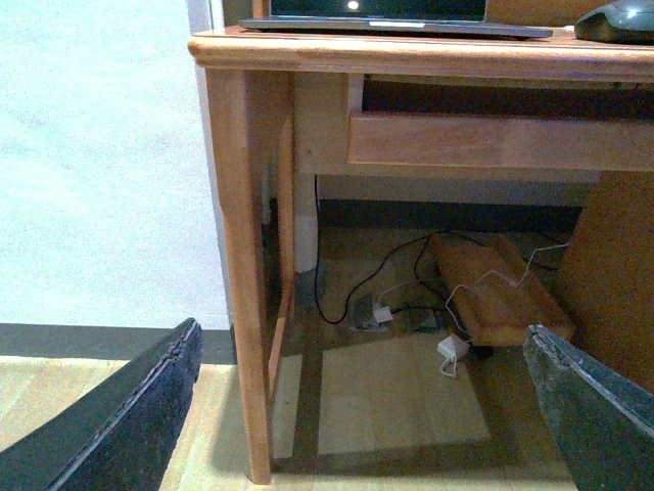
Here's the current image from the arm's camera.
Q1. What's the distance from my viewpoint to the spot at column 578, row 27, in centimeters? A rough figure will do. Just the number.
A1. 46

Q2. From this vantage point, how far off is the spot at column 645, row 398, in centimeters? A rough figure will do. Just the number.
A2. 7

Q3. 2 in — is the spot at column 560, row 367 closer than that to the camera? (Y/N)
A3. N

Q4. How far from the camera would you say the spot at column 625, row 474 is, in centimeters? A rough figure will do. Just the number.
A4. 7

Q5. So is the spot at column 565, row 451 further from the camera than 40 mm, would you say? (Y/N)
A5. Y

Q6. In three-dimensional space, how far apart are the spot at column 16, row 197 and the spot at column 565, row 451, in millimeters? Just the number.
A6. 946

